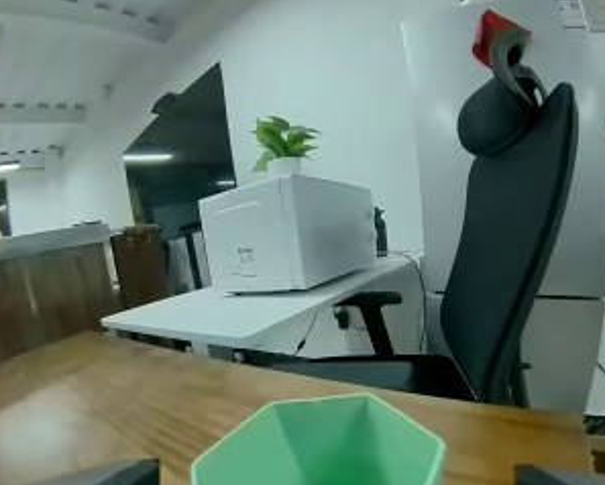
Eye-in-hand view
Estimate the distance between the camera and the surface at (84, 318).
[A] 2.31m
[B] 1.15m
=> B
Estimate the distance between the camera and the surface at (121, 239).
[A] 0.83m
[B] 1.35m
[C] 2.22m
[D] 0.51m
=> B
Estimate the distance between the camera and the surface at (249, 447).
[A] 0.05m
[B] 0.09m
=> B
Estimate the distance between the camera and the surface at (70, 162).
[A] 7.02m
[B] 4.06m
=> B
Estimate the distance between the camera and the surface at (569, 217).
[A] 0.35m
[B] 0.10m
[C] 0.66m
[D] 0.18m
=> C
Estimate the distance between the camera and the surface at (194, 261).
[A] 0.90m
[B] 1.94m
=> B
